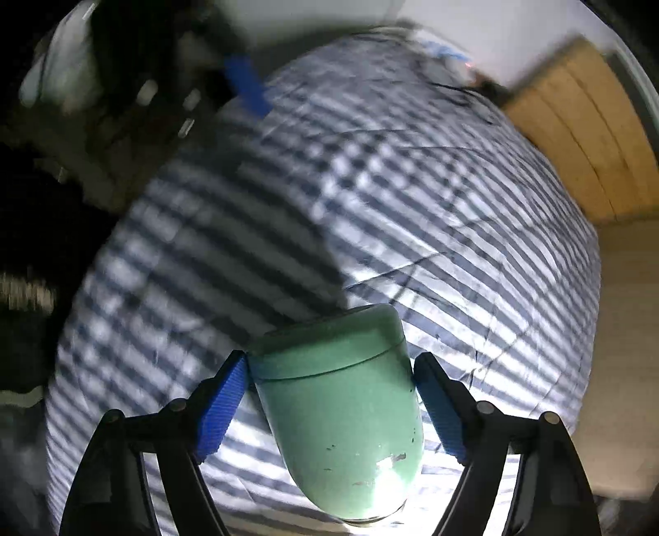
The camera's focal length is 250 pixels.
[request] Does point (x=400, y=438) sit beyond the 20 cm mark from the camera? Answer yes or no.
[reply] no
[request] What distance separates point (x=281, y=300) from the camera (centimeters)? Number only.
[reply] 15.1
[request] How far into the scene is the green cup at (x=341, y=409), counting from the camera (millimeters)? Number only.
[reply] 91
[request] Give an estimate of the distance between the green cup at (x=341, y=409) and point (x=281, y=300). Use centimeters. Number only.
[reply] 7.9
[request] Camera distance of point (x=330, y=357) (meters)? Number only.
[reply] 0.095
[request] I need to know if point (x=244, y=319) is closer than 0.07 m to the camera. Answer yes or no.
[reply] no
